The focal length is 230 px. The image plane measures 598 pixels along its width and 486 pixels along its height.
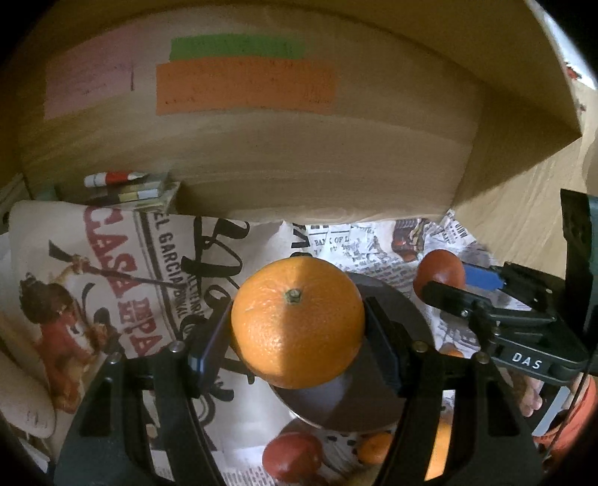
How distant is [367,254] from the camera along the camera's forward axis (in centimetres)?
36.6

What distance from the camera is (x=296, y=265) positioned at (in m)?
0.10

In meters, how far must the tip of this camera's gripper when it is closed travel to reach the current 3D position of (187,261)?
0.12

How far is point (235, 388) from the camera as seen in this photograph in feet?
0.59

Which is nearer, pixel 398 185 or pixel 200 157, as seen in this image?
pixel 200 157

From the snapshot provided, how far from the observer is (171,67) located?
161 millimetres

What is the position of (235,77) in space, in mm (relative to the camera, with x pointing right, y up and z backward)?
(-68, 175, -193)

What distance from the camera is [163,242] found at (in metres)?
0.17

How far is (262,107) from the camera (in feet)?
0.74

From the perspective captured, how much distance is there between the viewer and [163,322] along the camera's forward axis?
0.20 m

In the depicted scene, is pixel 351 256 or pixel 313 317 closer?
pixel 313 317

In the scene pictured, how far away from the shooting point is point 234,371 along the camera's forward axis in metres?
0.19

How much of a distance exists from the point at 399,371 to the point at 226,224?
0.638 feet

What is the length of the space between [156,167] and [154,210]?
9.0cm

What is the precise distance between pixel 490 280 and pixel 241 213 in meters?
0.30

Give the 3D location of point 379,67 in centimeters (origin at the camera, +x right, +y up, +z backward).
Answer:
(10.3, 22.2, -21.7)

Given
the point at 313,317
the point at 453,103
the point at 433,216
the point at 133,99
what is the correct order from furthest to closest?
the point at 433,216 → the point at 453,103 → the point at 133,99 → the point at 313,317

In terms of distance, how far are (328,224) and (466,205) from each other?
299mm

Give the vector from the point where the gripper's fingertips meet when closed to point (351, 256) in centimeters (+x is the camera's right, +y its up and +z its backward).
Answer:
(8.3, 1.0, -22.9)

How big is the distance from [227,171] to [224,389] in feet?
0.80

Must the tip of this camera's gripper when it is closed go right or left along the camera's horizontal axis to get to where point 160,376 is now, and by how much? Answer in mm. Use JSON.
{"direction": "left", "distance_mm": 44}

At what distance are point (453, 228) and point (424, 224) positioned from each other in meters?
0.07

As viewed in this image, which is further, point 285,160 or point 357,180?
point 357,180

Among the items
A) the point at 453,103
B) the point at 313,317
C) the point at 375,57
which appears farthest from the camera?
the point at 453,103

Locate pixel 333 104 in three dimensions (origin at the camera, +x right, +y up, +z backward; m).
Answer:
(0.042, 0.166, -0.243)

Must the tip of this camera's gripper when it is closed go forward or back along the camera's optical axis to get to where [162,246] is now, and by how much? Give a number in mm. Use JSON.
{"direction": "forward", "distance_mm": 39}

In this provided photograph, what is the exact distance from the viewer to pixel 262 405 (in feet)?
0.56
